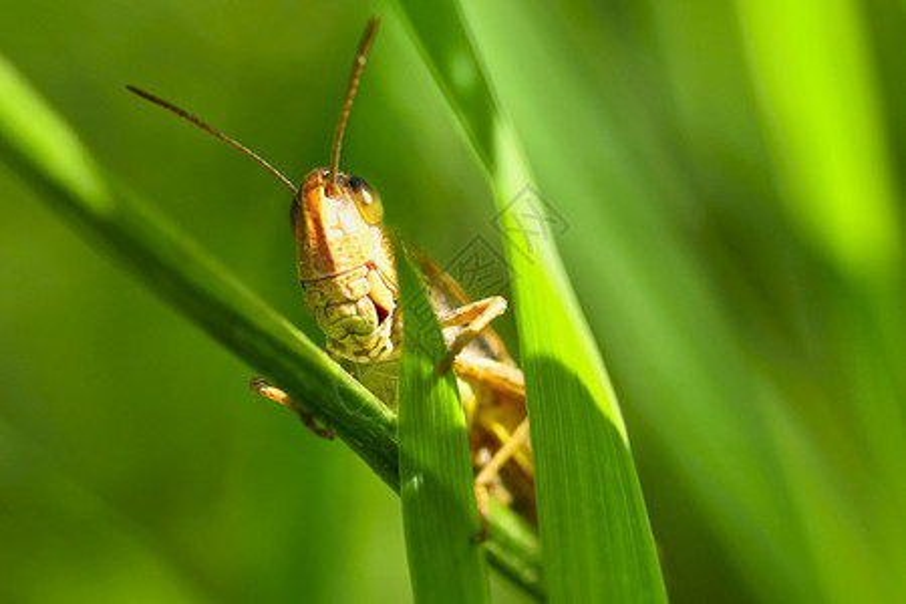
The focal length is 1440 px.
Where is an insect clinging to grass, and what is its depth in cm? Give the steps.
Position in the image: (377, 313)
Edges: (131, 87), (534, 514)
Apparent size = √((534 - 131)² + (514 - 87)²) = 587 px
Real size ≈ 1.4 cm
Distance = focal length × real size / apparent size = 1440 × 1.4 / 587 = 3.4 cm
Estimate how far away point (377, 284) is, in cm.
3.5
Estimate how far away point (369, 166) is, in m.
0.037
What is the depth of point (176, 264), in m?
0.024
